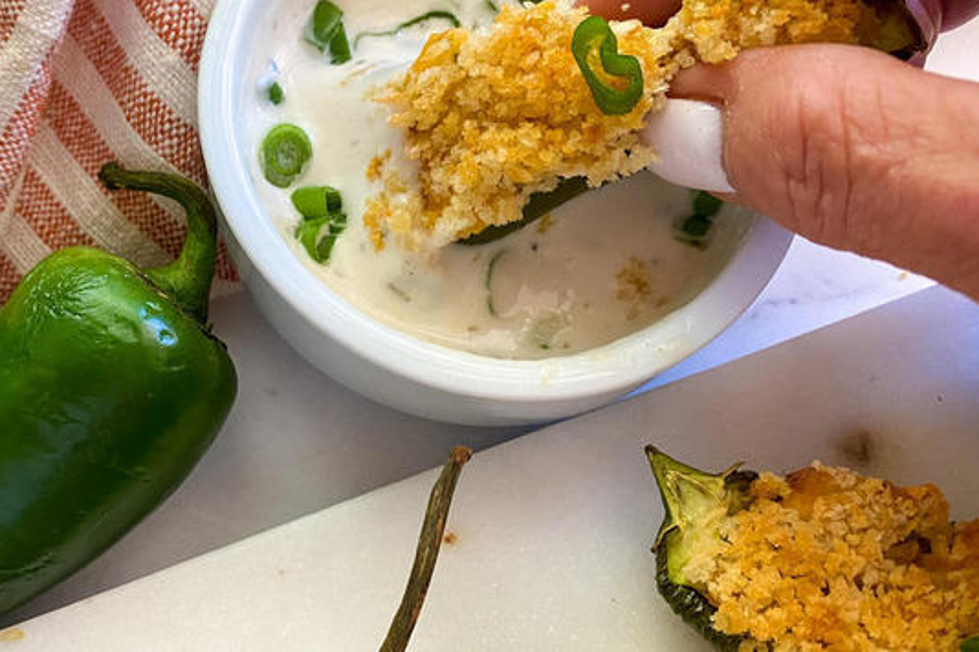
Along the viewing direction, how far away is the golden breadcrumb crust near (552, 112)?
1. 23.2 cm
2. 11.4 cm
1
nearer the camera? the jalapeno stem near (197, 242) or the surface at (715, 92)
1. the jalapeno stem near (197, 242)
2. the surface at (715, 92)
2
Could you estimate how far the ranch dipping sauce is from the camera?
1. 7.7 cm
2. 14.1 cm
3. 25.7 cm
3
Does the surface at (4, 151) fall at a range of less than 11 cm from the camera?
1. Yes
2. No
2
Distance between the jalapeno stem near (197, 242) and the ranch dipping sauce near (345, 130) please
1. 5.4 cm
2. 2.8 cm
2
